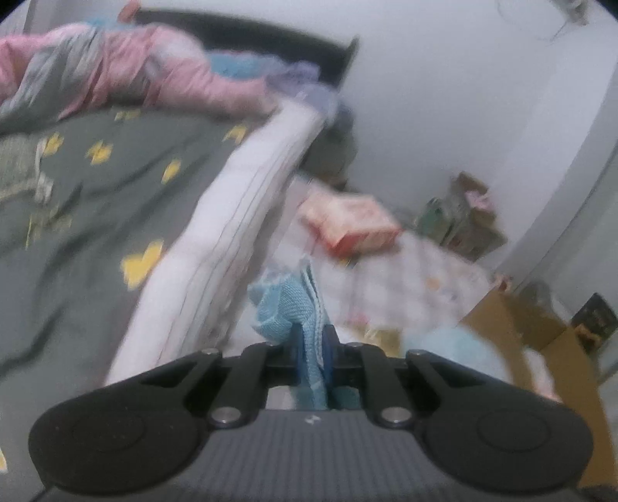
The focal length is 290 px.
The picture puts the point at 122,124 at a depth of 0.534 m.
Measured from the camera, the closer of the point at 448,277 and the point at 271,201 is the point at 271,201.
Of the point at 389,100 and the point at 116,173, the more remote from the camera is the point at 389,100.
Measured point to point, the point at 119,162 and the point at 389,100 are 1.700 m apart.
